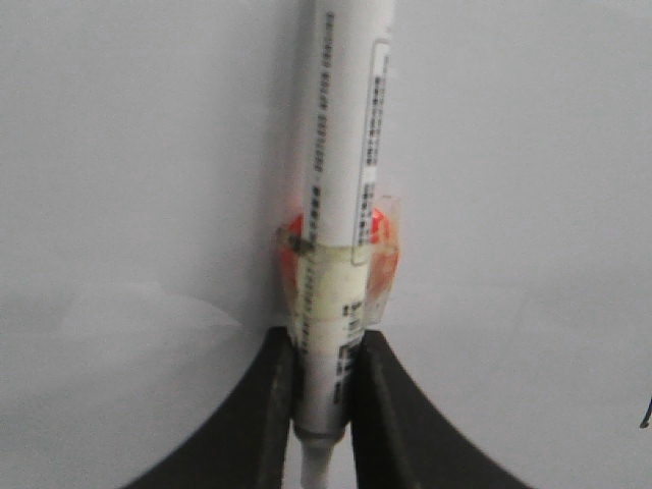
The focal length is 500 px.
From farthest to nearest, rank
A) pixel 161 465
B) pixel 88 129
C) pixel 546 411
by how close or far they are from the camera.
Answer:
pixel 546 411
pixel 88 129
pixel 161 465

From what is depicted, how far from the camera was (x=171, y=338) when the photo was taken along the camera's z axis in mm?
123

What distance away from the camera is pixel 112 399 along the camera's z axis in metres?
0.12

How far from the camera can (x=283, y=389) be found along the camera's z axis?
0.09 metres

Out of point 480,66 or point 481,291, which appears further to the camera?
point 481,291

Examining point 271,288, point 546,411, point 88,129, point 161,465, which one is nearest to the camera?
point 161,465

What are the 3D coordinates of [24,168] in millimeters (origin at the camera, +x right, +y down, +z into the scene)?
(-61, -11, 103)

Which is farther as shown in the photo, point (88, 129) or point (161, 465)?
point (88, 129)

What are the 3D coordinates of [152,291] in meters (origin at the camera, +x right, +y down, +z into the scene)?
(-0.041, 0.016, 0.118)

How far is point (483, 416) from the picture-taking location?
15.4 cm

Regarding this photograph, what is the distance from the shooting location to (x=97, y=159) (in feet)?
0.34

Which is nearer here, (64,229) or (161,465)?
(161,465)

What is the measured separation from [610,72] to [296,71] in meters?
0.08

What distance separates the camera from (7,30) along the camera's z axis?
0.10 metres

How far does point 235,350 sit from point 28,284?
4.9 centimetres

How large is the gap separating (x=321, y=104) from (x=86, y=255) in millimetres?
62

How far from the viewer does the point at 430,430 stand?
76mm

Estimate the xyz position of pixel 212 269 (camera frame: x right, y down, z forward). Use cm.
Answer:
(-2.7, 1.1, 11.9)

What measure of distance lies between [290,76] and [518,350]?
0.336 ft

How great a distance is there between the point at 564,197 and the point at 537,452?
0.09 meters

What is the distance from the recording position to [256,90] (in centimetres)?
10.8

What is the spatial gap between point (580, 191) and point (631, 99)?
25mm

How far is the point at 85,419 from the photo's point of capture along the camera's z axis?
12.3 centimetres
